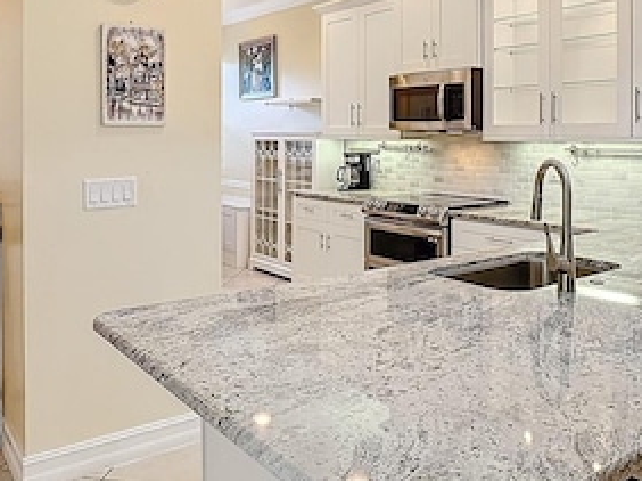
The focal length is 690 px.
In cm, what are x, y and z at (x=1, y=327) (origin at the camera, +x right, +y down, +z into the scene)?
(-129, 33, 285)

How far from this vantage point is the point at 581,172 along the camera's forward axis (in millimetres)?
3974

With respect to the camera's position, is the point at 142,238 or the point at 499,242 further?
the point at 499,242

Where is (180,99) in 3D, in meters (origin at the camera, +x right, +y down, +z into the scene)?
(-0.58, -0.59, 2.79)

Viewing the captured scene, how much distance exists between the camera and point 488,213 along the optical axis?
12.7ft

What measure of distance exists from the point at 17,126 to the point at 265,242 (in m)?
3.95

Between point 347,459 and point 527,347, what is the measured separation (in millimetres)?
634

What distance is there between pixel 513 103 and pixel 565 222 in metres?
2.20

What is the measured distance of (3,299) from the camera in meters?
2.82

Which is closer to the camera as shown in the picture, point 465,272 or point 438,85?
point 465,272

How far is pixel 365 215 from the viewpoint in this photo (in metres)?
4.48

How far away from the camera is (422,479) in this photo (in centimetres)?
98

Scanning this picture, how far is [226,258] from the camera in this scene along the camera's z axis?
6.86 meters

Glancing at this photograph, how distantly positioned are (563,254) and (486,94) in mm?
2156

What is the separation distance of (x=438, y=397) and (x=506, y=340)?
0.36m

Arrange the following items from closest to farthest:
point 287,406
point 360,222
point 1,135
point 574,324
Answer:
point 287,406 < point 574,324 < point 1,135 < point 360,222

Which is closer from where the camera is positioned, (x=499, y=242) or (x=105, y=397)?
(x=105, y=397)

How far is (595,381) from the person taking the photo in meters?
1.34

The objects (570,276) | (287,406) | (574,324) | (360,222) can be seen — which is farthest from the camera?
(360,222)

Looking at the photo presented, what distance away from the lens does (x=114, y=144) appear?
2.66 meters

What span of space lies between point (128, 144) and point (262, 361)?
5.11 feet

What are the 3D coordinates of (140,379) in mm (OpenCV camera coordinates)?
(-729, 538, 2878)

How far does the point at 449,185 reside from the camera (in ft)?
15.8
